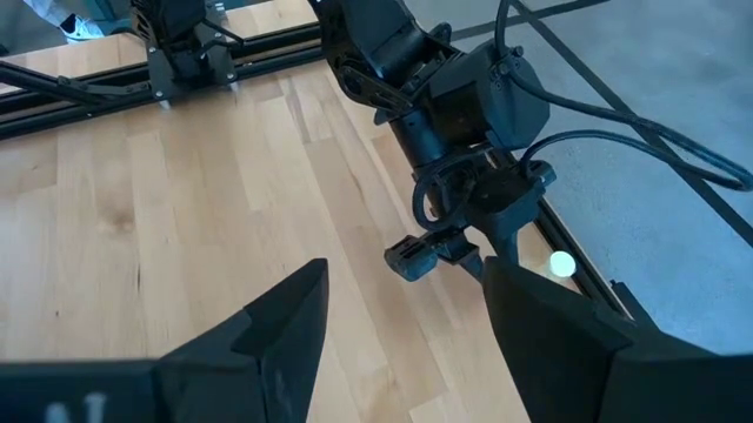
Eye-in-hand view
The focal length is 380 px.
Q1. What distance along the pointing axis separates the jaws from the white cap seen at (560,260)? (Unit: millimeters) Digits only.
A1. 261

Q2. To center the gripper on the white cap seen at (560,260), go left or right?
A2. right

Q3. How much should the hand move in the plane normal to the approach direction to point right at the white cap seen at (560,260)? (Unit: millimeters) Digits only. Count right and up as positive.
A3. (187, -138)

